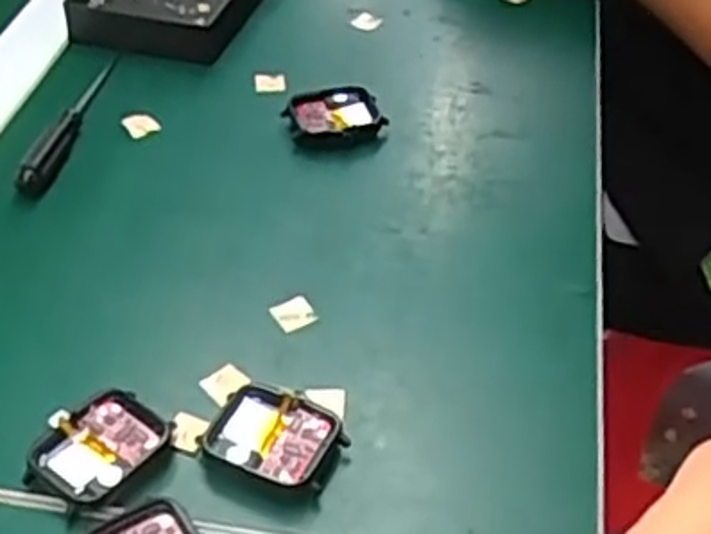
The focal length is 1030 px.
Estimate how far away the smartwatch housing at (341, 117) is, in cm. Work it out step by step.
Opposite edges: (293, 140), (389, 119)
True size parallel to the image plane ≈ 4.9 cm
Size in pixels = sqrt((389 - 293)^2 + (140 - 119)^2) = 98 px
Depth = focal length * true size / size in pixels = 1030 * 4.9 / 98 = 51.5 cm
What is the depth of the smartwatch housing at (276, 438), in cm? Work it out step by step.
Opposite edges: (220, 410), (334, 465)
True size parallel to the image plane ≈ 4.5 cm
Size in pixels = sqrt((334 - 220)^2 + (465 - 410)^2) = 127 px
Depth = focal length * true size / size in pixels = 1030 * 4.5 / 127 = 36.5 cm
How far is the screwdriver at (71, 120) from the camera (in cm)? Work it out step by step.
Opposite edges: (114, 54), (26, 198)
True size parallel to the image plane ≈ 8.5 cm
Size in pixels = sqrt((114 - 26)^2 + (198 - 54)^2) = 169 px
Depth = focal length * true size / size in pixels = 1030 * 8.5 / 169 = 51.8 cm
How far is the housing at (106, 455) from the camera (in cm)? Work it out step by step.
Opposite edges: (134, 395), (53, 496)
True size parallel to the image plane ≈ 4.6 cm
Size in pixels = sqrt((134 - 53)^2 + (496 - 395)^2) = 129 px
Depth = focal length * true size / size in pixels = 1030 * 4.6 / 129 = 36.7 cm
